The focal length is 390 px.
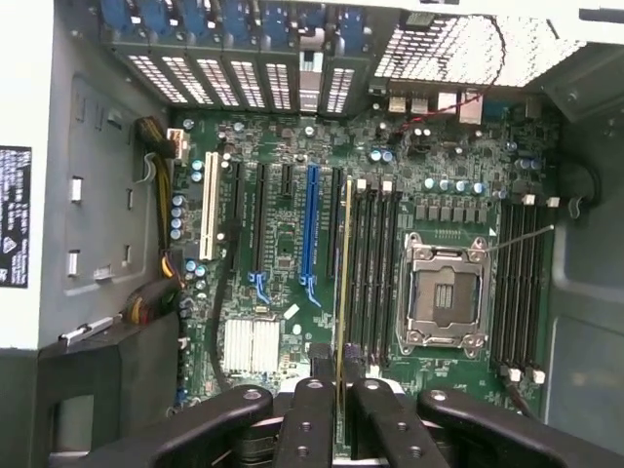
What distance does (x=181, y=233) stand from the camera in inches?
12.50

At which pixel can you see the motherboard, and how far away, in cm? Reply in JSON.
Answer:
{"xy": [282, 253], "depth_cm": 32.1}

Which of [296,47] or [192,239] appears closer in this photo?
[296,47]

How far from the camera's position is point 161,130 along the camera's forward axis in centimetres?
25.3

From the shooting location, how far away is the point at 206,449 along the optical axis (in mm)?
87

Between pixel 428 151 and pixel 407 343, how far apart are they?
16.0cm

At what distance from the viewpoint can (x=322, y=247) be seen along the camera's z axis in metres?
0.32

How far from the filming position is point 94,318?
0.22 meters

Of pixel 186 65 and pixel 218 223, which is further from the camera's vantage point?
pixel 218 223

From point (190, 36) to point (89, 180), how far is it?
0.318ft

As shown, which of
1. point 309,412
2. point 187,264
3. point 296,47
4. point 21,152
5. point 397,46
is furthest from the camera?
point 187,264

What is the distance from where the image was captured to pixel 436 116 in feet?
0.99

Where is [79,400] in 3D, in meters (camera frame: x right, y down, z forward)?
(-0.117, 0.081, 0.191)

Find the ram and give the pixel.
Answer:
[343, 264]

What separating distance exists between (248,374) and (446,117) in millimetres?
264

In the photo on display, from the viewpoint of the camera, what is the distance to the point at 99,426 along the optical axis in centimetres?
19.8

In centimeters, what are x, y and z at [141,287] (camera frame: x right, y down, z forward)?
(-11.4, 3.3, 25.7)

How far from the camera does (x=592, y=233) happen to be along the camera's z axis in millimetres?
290

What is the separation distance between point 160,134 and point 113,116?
0.098 ft

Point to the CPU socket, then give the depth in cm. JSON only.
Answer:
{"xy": [445, 292], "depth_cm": 32.1}
